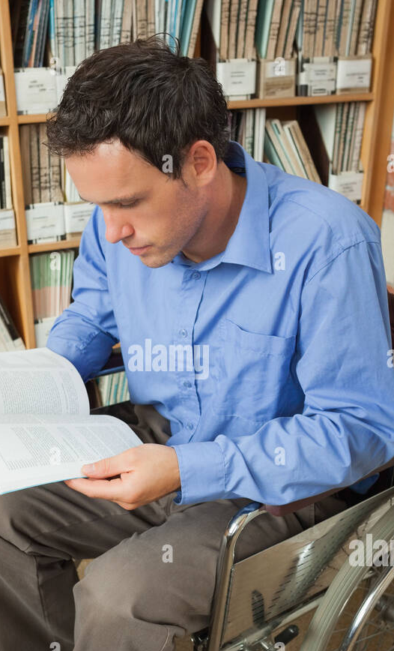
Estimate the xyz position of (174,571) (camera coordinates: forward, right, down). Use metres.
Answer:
(1.10, -0.03, 0.36)

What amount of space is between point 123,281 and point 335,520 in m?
0.57

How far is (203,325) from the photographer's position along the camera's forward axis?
1.29 metres

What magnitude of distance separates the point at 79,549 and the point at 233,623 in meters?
0.34

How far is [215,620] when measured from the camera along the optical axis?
3.57ft

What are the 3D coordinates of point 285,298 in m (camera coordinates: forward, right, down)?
(1.21, 0.14, -0.04)

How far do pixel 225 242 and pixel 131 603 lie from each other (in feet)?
1.95

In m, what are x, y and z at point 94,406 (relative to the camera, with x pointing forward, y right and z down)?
(1.74, -0.23, 0.18)

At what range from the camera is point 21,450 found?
1041mm

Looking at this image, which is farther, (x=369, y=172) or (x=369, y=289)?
(x=369, y=172)

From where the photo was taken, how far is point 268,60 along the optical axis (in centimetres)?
224

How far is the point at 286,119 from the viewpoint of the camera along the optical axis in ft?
8.32

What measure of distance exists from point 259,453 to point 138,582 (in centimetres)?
25

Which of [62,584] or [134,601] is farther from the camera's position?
[62,584]

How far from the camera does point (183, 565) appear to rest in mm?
1111

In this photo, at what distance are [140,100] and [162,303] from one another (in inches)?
14.5

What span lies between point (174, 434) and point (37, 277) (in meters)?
0.94

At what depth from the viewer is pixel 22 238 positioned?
2090 mm

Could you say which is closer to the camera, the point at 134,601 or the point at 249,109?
the point at 134,601

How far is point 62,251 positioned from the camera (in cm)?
219

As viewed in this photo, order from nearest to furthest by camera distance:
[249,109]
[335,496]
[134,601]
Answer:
[134,601] → [335,496] → [249,109]

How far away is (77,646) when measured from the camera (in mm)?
1075

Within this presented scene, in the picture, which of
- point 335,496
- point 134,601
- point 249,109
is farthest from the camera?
point 249,109
